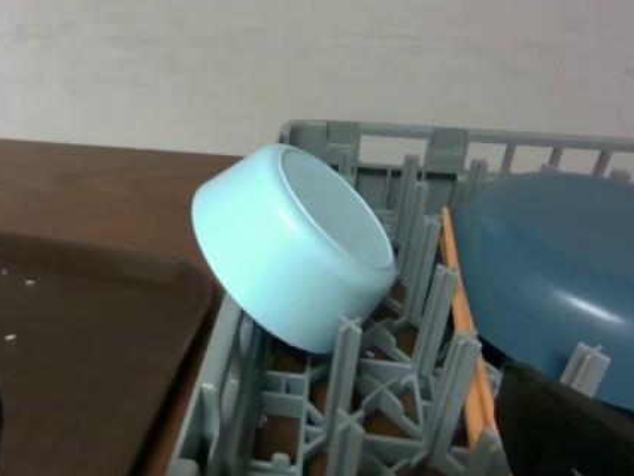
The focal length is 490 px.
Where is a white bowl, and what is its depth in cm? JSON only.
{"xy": [290, 233], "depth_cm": 21.9}
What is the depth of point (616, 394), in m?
0.233
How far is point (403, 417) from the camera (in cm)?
27.0
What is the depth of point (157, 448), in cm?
27.2
